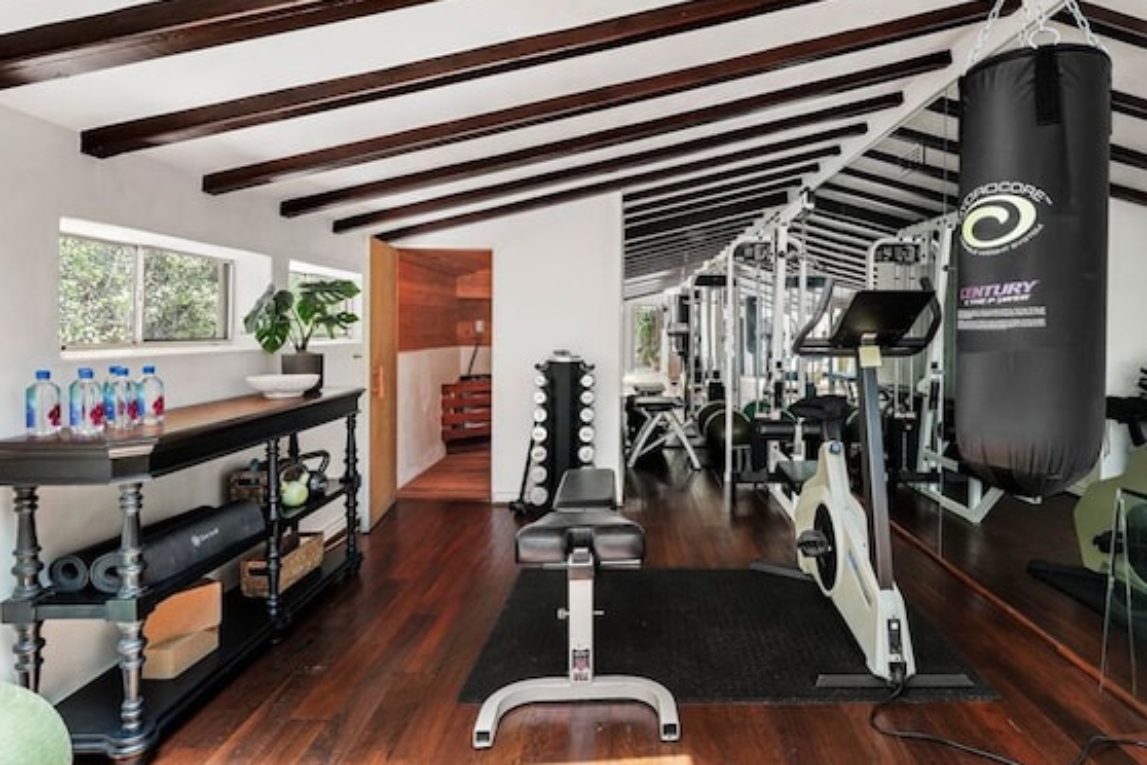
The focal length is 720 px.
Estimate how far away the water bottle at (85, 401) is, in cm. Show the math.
Opposite edges: (84, 366), (86, 436)
Real size ≈ 22.3 cm
Size in the image = √((86 - 84)² + (436 - 366)²) = 70 px
Depth = focal length × real size / size in the image = 720 × 22.3 / 70 = 229.4 cm
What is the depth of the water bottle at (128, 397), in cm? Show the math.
Opposite edges: (128, 366), (128, 428)
Real size ≈ 20.7 cm
Size in the image = 428 - 366 = 62 px
Depth = focal length × real size / size in the image = 720 × 20.7 / 62 = 240.4 cm
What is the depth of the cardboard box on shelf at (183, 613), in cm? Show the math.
Opposite edges: (144, 624), (222, 600)
Real size ≈ 31.2 cm
Size in the image = √((222 - 144)² + (624 - 600)²) = 82 px
Depth = focal length × real size / size in the image = 720 × 31.2 / 82 = 274.0 cm
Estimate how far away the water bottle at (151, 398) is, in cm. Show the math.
Opposite edges: (150, 364), (150, 426)
Real size ≈ 21.6 cm
Size in the image = 426 - 364 = 62 px
Depth = focal length × real size / size in the image = 720 × 21.6 / 62 = 250.8 cm
